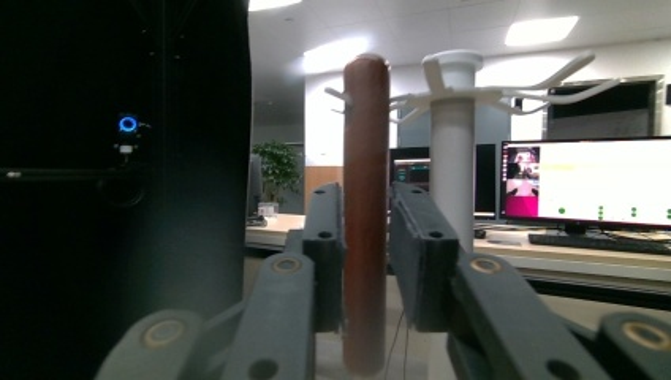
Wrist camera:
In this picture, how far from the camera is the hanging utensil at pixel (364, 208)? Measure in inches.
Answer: 4.1
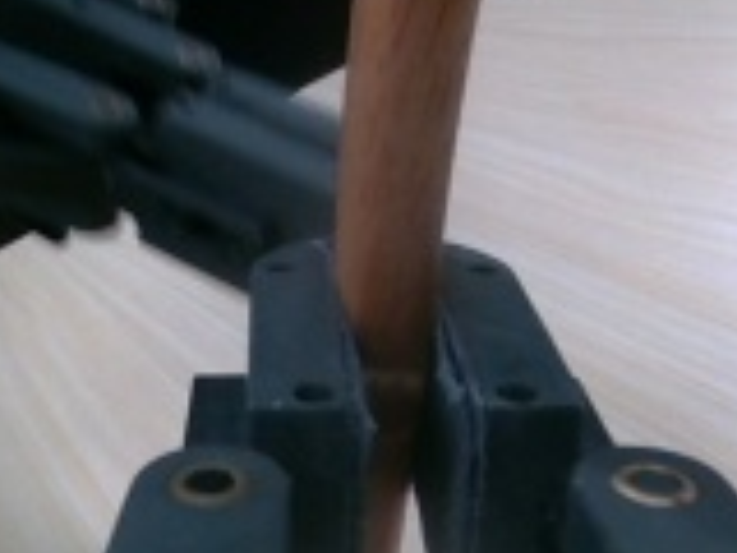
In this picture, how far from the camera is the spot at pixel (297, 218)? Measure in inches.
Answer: 5.7
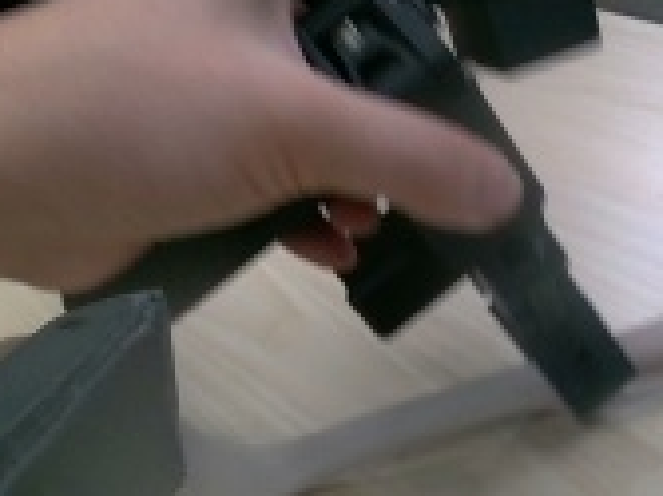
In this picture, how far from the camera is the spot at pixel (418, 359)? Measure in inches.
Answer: 11.5
